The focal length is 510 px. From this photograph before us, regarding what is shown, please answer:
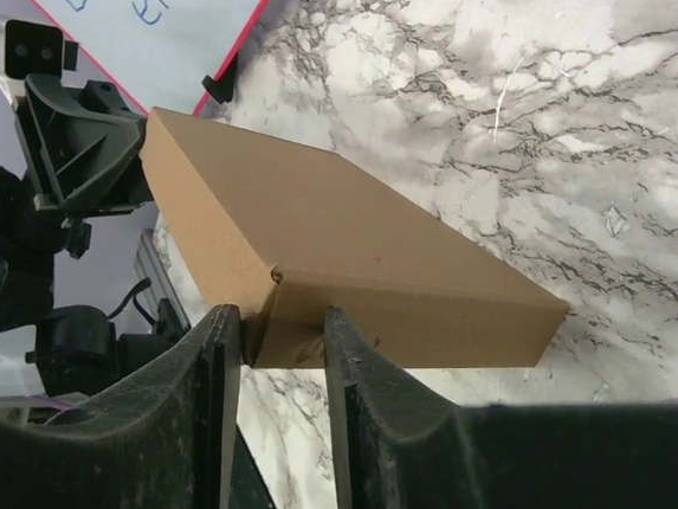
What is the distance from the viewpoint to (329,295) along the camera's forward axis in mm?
143

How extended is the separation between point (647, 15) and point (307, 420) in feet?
0.949

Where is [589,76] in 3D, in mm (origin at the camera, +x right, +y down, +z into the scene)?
(102, -73, 215)

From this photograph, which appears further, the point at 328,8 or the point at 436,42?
the point at 328,8

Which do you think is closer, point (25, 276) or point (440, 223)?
point (440, 223)

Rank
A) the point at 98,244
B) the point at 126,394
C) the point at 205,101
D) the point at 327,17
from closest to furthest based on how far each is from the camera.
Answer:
the point at 126,394, the point at 327,17, the point at 205,101, the point at 98,244

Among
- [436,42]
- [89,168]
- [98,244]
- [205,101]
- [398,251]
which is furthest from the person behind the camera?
[98,244]

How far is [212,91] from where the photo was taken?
51.7cm

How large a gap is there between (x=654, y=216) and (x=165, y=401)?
0.182 metres

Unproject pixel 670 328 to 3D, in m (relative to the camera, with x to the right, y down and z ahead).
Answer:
(0.111, 0.025, 0.180)

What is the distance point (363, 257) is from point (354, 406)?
0.309 feet

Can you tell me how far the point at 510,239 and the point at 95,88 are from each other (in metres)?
0.303

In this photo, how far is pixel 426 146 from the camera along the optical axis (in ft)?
0.949

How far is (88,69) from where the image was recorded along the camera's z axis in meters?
0.653

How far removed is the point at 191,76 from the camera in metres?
0.537

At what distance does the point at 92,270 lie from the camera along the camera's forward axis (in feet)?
2.565

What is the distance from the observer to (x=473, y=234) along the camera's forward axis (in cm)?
25.4

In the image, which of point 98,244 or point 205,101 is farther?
point 98,244

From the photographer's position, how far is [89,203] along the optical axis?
32.2cm

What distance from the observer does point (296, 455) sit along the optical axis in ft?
1.173

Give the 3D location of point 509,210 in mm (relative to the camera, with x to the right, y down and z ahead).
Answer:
(77, -20, 239)

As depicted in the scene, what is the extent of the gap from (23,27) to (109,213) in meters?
0.146

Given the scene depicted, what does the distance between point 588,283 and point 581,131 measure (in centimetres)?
6.2
